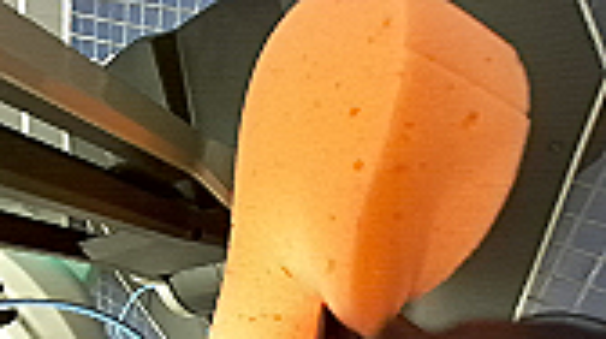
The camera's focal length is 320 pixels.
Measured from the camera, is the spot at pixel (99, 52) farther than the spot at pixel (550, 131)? Yes.
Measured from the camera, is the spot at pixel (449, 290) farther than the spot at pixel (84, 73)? Yes.
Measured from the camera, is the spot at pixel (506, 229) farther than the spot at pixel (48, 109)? Yes.
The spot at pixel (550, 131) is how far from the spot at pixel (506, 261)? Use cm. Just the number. 11.6
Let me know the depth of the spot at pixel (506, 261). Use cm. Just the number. 27.8
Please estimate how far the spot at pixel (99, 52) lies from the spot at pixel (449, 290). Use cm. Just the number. 95.4
